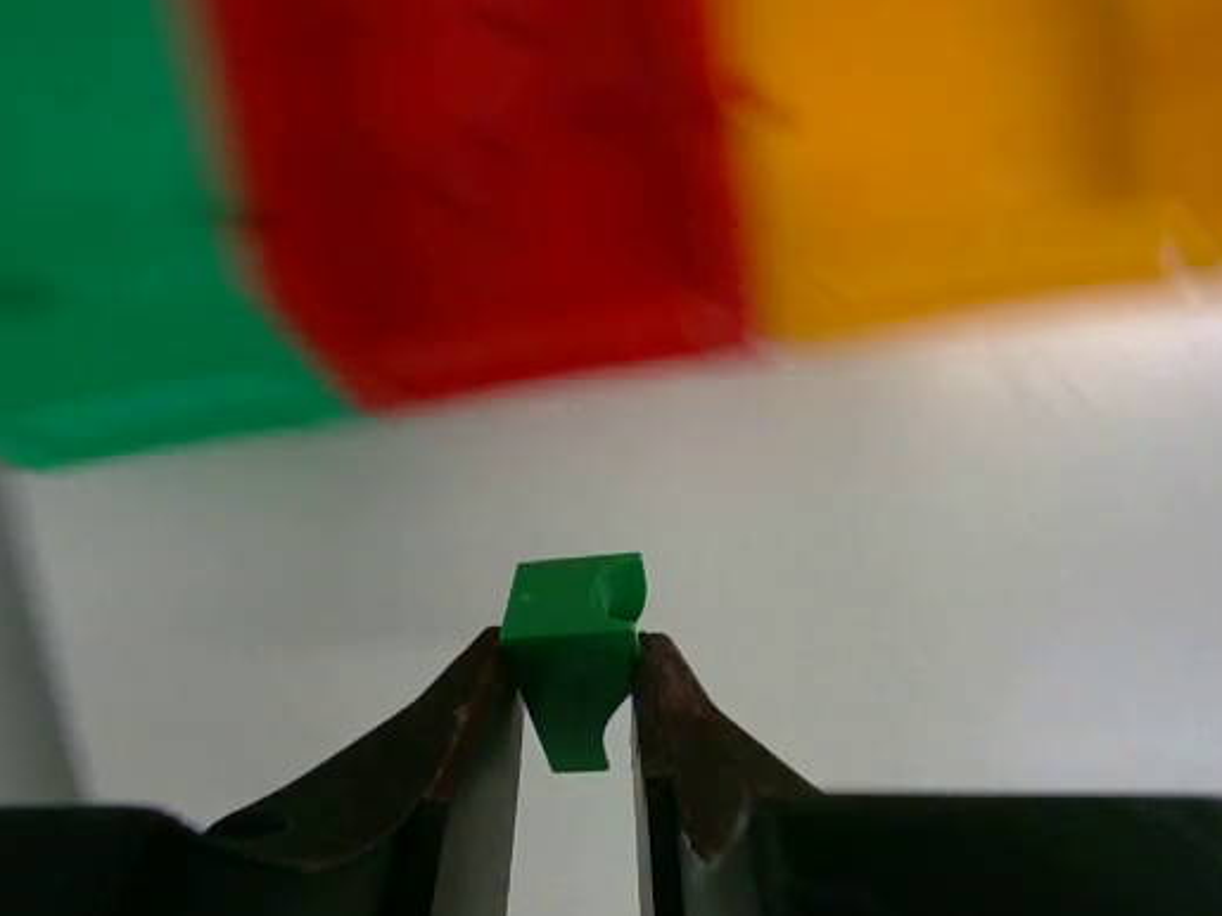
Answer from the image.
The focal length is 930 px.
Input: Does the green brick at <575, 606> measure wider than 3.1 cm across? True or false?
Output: false
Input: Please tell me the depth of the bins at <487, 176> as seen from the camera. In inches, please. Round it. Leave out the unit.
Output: 11
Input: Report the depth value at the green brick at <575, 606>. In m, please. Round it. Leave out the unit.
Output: 0.13
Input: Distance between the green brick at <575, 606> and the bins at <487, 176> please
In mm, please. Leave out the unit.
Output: 195
